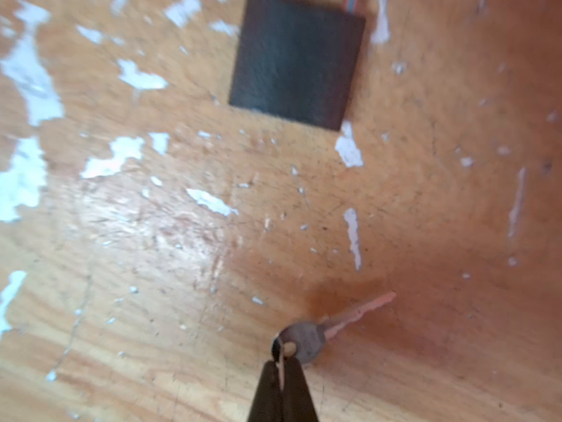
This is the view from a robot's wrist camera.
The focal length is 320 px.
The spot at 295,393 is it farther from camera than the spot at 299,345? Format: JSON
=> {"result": false}
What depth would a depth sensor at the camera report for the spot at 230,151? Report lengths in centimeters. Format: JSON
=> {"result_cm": 10.0}
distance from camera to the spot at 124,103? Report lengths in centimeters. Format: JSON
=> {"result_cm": 9.7}
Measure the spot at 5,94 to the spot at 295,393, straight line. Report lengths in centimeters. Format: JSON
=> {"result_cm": 11.7}
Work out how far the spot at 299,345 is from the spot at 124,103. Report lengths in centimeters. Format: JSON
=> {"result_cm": 9.2}
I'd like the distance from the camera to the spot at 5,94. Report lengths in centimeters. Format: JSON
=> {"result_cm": 9.8}
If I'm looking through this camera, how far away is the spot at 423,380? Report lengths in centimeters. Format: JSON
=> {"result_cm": 11.5}
